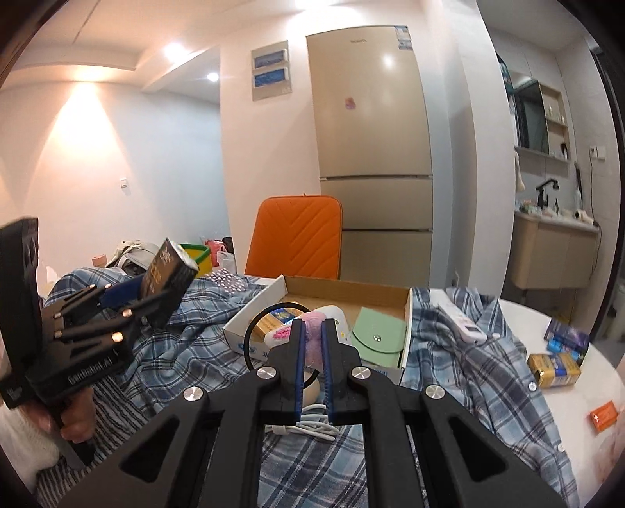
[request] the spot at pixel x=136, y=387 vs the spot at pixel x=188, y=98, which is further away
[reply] The spot at pixel x=188, y=98.
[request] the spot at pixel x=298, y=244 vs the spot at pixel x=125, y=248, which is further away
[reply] The spot at pixel x=298, y=244.
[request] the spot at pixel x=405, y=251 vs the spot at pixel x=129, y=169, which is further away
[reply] The spot at pixel x=129, y=169.
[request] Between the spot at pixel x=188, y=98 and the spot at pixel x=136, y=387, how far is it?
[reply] 369.6 centimetres.
